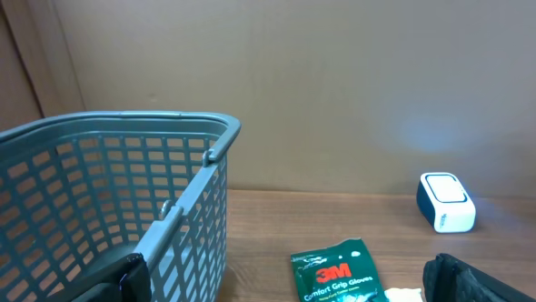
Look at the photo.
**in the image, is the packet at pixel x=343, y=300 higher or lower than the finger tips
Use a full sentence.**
In the image, the packet at pixel x=343, y=300 appears lower than the finger tips.

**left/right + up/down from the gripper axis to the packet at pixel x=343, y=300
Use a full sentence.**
The sideways and vertical offset from the gripper's axis to the packet at pixel x=343, y=300 is 3.1 in to the right and 11.9 in down.

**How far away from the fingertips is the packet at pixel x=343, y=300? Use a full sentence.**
The separation between the fingertips and the packet at pixel x=343, y=300 measures 15.3 in.

